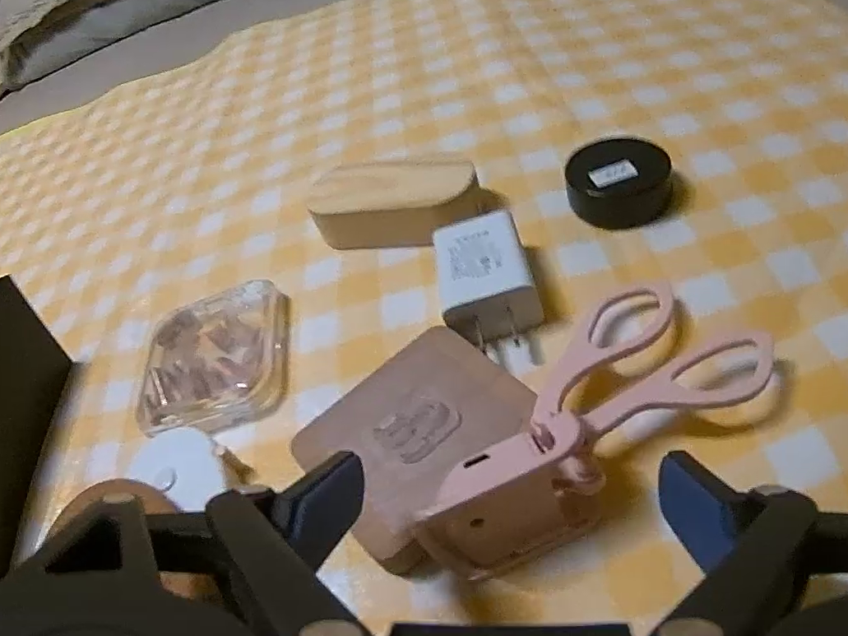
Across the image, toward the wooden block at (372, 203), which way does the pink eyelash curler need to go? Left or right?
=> left
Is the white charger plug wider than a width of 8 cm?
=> No
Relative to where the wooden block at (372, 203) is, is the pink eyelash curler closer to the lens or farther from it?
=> closer
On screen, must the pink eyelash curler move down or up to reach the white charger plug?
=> up
